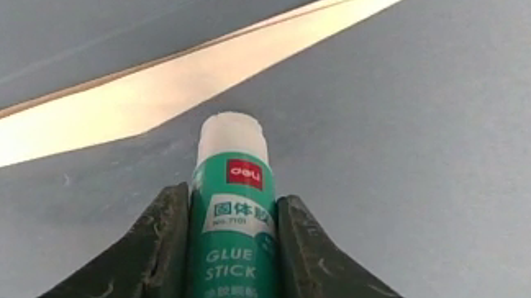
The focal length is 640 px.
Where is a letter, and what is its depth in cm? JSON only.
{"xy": [181, 71], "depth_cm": 16.6}
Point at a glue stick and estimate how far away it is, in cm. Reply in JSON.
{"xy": [235, 270], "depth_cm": 11.5}
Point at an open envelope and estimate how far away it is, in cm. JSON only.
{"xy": [459, 148], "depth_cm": 15.9}
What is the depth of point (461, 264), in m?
0.170
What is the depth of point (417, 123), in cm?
15.9
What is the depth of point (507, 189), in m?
0.161
